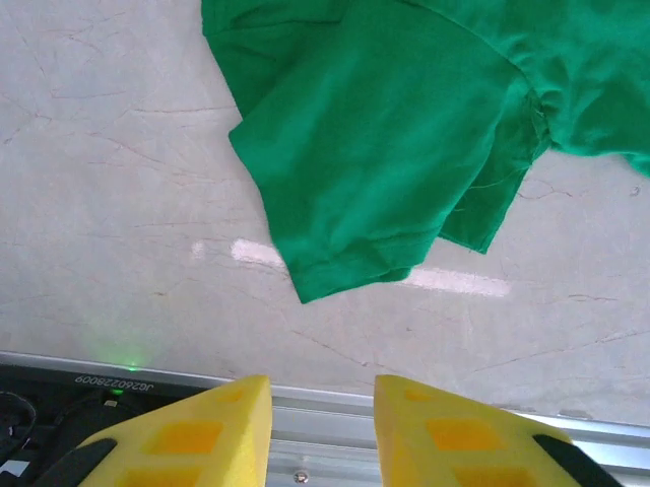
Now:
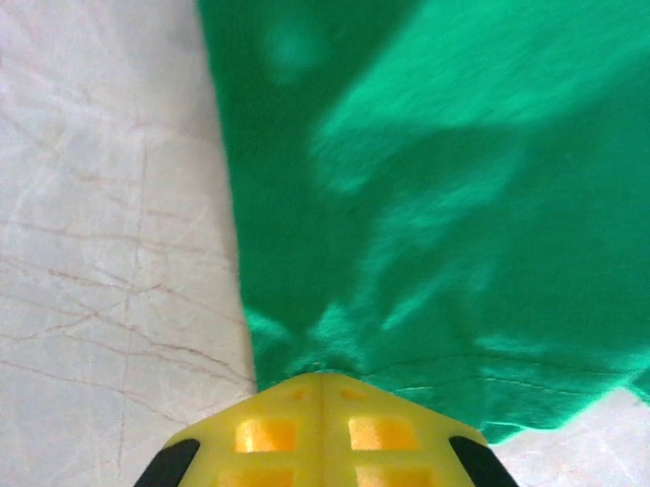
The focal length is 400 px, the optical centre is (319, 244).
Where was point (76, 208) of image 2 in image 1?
[208, 212]
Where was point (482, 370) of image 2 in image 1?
[379, 247]
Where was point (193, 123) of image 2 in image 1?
[239, 175]
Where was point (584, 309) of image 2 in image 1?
[410, 209]
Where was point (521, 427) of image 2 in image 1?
[408, 272]
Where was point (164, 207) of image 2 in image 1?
[235, 206]
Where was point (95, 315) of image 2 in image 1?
[220, 252]
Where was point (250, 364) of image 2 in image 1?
[281, 265]
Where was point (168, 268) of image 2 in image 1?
[241, 228]
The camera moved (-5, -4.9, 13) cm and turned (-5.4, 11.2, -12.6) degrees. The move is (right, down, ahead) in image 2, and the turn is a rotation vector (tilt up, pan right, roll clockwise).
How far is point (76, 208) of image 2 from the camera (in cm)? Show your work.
In image 1: (208, 212)
Lens distortion: small
With the camera's turn undone = (208, 212) rotated by (5.4, -11.2, 12.6) degrees = (131, 135)
Disparity in y = 135 − 208 = -73 px
Pixels from centre = 135 − 244 = -109 px
Depth = (focal length × move down − pixels from centre × move ahead) ÷ disparity = (400 × (-4.9) − (-109) × 13) ÷ (-73) = (-1960 − (-1417)) ÷ (-73) = -543 ÷ (-73) = 7.4 cm
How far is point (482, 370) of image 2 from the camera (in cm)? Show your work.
In image 1: (379, 247)
Lens distortion: small
With the camera's turn undone = (379, 247) rotated by (5.4, -11.2, 12.6) degrees = (303, 214)
Disparity in x = 303 − 482 = -179 px
Pixels from centre = 303 − 319 = -16 px
Depth = (focal length × move right − pixels from centre × move ahead) ÷ disparity = (400 × (-5) − (-16) × 13) ÷ (-179) = (-2000 − (-208)) ÷ (-179) = -1792 ÷ (-179) = 10.0 cm
